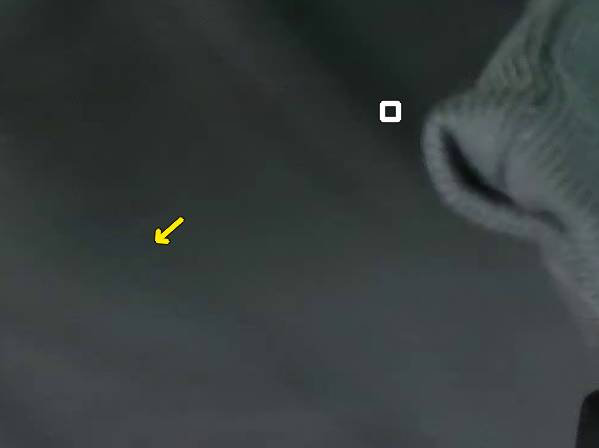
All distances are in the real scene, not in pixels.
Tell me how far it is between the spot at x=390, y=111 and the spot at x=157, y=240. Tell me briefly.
About 7.0 centimeters, straight-line.
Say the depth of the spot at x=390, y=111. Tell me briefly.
28.8 centimeters, roughly.
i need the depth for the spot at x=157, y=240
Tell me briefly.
Somewhere near 28.4 centimeters.
